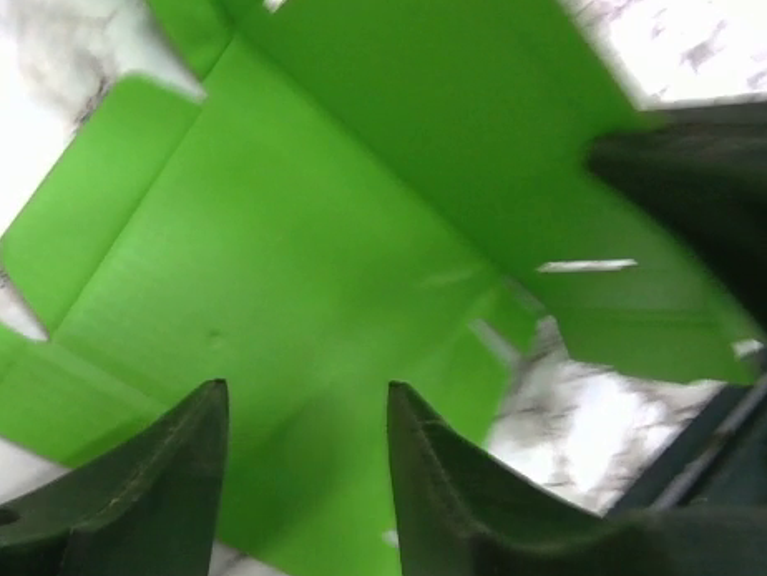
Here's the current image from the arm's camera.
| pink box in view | No. |
